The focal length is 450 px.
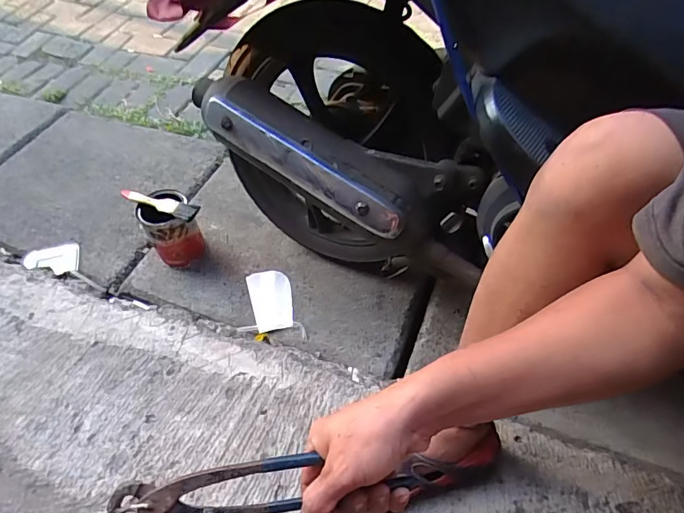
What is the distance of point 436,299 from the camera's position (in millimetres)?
883

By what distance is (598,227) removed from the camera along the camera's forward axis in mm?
369

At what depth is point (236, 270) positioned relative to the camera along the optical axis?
94.2 cm

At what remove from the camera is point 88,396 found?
2.166 feet

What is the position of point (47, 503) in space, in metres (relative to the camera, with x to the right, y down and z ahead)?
(-0.345, 0.289, 0.533)

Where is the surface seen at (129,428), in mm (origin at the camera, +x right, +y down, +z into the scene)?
(-289, 234, 619)

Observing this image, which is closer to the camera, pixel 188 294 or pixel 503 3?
pixel 503 3

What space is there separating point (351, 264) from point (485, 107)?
1.629ft

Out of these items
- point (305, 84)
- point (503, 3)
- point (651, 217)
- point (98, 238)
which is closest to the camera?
point (651, 217)

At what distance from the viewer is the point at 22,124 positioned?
4.482 ft

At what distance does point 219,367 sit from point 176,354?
0.08 meters

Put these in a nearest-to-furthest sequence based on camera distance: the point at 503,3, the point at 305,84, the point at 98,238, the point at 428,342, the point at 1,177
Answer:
1. the point at 503,3
2. the point at 305,84
3. the point at 428,342
4. the point at 98,238
5. the point at 1,177

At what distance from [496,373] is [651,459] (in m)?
0.55

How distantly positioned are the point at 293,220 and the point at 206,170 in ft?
1.20

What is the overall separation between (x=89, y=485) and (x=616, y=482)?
26.41 inches

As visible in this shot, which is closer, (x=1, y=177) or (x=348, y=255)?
(x=348, y=255)

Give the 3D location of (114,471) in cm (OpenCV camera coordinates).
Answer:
(-28.6, 26.9, 57.0)

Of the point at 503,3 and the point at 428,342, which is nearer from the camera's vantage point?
the point at 503,3

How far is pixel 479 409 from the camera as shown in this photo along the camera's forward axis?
338 millimetres

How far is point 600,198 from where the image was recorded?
36.1 cm

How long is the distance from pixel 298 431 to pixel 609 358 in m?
0.42

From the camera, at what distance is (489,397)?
33.5cm

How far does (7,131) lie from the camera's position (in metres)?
1.34
